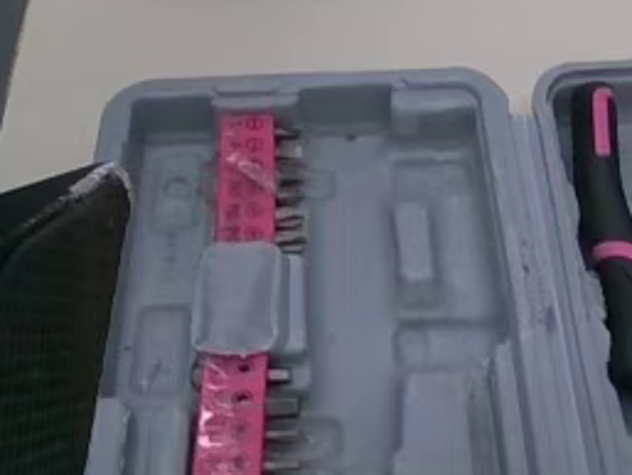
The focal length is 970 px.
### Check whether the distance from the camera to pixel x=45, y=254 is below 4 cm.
Nope.

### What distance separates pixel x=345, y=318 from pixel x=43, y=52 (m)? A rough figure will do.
~0.15 m

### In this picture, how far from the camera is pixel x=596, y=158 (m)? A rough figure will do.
The depth is 0.26 m.

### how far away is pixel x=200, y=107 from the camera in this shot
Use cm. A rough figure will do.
29 cm from the camera.

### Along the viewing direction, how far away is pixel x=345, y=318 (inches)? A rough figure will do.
The camera is 10 in from pixel x=345, y=318.

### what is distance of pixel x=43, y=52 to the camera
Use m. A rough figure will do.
0.33 m or so.

